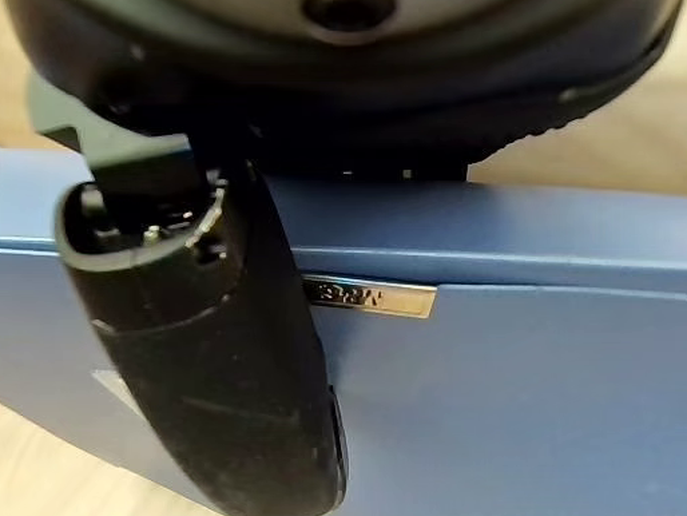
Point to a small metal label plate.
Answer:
(365,297)

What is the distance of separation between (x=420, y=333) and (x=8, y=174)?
10.6cm

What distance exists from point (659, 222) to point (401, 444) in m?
0.077

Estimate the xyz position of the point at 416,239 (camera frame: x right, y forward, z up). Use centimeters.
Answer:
(1.2, 7.0, 0.3)

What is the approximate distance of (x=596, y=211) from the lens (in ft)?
0.233

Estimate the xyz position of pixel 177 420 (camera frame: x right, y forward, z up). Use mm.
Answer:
(-28, 67, -28)

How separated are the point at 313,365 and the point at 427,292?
24 mm

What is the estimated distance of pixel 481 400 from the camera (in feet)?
0.292

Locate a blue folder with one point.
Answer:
(545, 413)

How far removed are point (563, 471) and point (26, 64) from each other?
0.923 feet

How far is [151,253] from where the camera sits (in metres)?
0.051

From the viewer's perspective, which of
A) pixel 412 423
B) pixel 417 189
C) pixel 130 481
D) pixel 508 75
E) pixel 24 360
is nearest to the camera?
pixel 508 75

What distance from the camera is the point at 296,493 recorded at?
0.084 m

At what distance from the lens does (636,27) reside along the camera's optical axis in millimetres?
49

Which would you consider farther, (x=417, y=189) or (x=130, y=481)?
(x=130, y=481)

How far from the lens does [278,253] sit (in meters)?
0.063

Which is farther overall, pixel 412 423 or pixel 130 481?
pixel 130 481

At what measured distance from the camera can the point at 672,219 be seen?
68 millimetres

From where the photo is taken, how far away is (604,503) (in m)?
0.110
